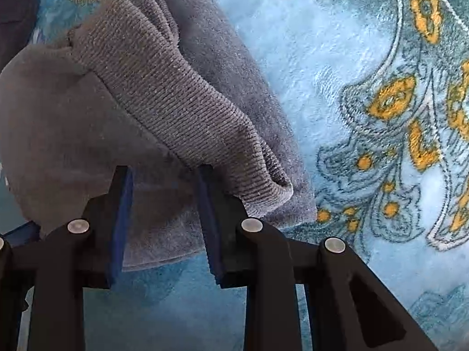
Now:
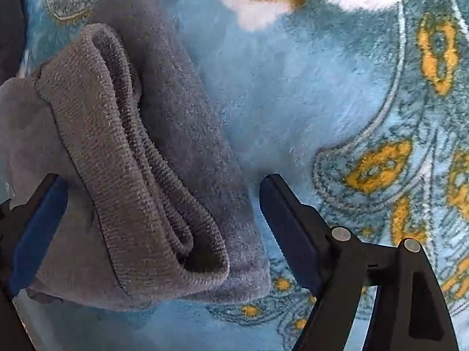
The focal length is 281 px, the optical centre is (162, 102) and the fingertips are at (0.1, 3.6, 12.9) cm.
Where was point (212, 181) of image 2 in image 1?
[263, 112]
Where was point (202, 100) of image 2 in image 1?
[245, 48]
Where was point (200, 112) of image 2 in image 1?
[246, 57]
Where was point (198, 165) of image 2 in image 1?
[250, 99]
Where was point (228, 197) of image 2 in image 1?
[278, 125]
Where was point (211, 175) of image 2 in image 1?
[262, 107]
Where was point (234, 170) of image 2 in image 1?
[276, 104]
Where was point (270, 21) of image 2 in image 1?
out of view
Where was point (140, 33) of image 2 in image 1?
out of view
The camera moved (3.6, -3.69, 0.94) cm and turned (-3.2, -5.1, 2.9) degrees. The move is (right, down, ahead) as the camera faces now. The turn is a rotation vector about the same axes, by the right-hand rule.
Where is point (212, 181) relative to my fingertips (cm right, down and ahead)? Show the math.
In image 1: (263, 112)
Lens distortion: small
With the camera's turn undone = (263, 112) rotated by (3.2, 5.1, -2.9) degrees = (292, 90)
Disparity in y = 90 − 181 = -91 px
Pixels from centre = 90 − 102 = -12 px
Depth = (focal length × move down − pixels from centre × move ahead) ÷ disparity = (281 × (-3.69) − (-12) × 0.94) ÷ (-91) = (-1036.89 − (-11.28)) ÷ (-91) = -1025.61 ÷ (-91) = 11.3 cm
Right of the camera ≈ 2.1 cm
Down from the camera ≈ 3.3 cm
From the fingertips = (right, down, depth) − fingertips = (2.1, 3.3, 11.3) − (0.1, 3.6, 12.9) = (2.0, -0.3, -1.6) cm
Between the fingers? yes
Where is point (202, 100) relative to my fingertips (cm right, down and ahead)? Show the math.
In image 1: (245, 48)
Lens distortion: small
With the camera's turn undone = (245, 48) rotated by (3.2, 5.1, -2.9) degrees = (271, 25)
Disparity in y = 25 − 100 = -75 px
Pixels from centre = 25 − 102 = -77 px
Depth = (focal length × move down − pixels from centre × move ahead) ÷ disparity = (281 × (-3.69) − (-77) × 0.94) ÷ (-75) = (-1036.89 − (-72.38)) ÷ (-75) = -964.51 ÷ (-75) = 12.9 cm
Right of the camera = (x − centre x) × depth ÷ focal length = (202 − 162) × 12.9 ÷ 281 = 1.8 cm
Down from the camera = (y − centre y) × depth ÷ focal length = (100 − 102) × 12.9 ÷ 281 = -0.1 cm
From the fingertips = (right, down, depth) − fingertips = (1.8, -0.1, 12.9) − (0.1, 3.6, 12.9) = (1.7, -3.7, 0.0) cm
Between the fingers? no
